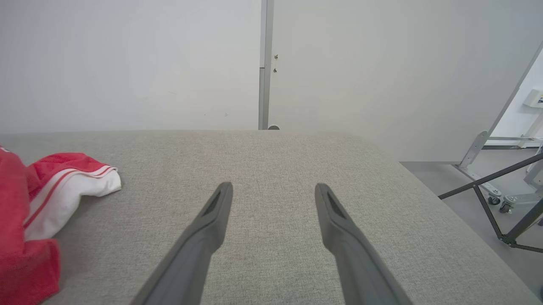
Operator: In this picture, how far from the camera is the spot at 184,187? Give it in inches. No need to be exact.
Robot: Close to 10 inches.
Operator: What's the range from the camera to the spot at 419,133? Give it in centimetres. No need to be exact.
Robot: Roughly 81 centimetres from the viewpoint.
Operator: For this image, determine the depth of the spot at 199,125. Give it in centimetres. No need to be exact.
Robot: Its depth is about 63 centimetres.
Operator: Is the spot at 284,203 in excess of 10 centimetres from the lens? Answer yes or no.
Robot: Yes
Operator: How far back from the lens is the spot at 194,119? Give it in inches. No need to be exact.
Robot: Estimated at 24 inches.
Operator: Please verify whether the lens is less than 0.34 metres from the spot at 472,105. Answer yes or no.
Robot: No
